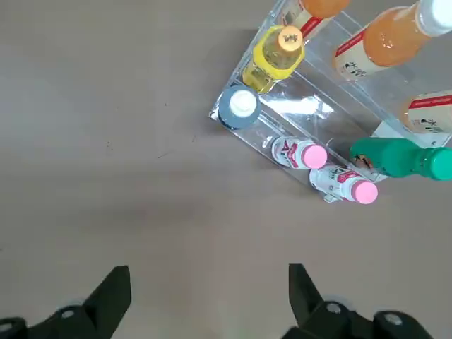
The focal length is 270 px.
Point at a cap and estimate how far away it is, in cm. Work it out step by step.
Location: (364, 191)
Endpoints: (351, 192), (377, 192)
Apparent span = 377 - 351 = 26 px
Real span ≈ 4.3 cm
Depth = focal length * real span / apparent span = 270 * 4.3 / 26 = 44.7 cm
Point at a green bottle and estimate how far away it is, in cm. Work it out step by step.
Location: (393, 157)
Endpoints: (399, 176), (402, 138)
Apparent span = sqrt((402 - 399)^2 + (176 - 138)^2) = 38 px
Real span ≈ 6.1 cm
Depth = focal length * real span / apparent span = 270 * 6.1 / 38 = 43.3 cm
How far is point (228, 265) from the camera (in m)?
0.675
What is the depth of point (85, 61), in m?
0.596
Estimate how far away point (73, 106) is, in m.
0.607
